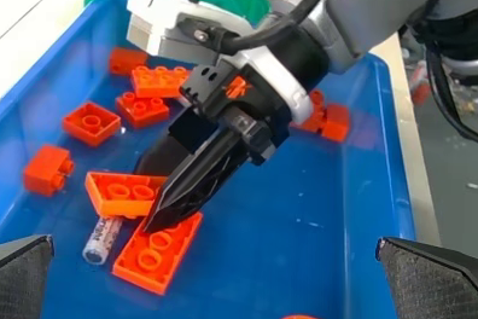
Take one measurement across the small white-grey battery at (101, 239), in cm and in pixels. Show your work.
Real size ≈ 2.6 cm
Opposite edges: (90, 262), (112, 219)
Size in the image = √((112 - 90)² + (262 - 219)²) = 48 px
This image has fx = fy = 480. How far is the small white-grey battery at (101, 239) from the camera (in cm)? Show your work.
Distance from the camera = focal length × real size / size in the image = 480 × 2.6 / 48 = 26.0 cm
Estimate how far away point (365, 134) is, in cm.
32.6
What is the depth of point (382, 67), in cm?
35.4
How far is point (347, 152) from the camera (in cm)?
34.8
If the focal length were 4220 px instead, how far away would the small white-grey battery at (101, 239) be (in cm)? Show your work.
Distance from the camera = focal length × real size / size in the image = 4220 × 2.6 / 48 = 228.6 cm
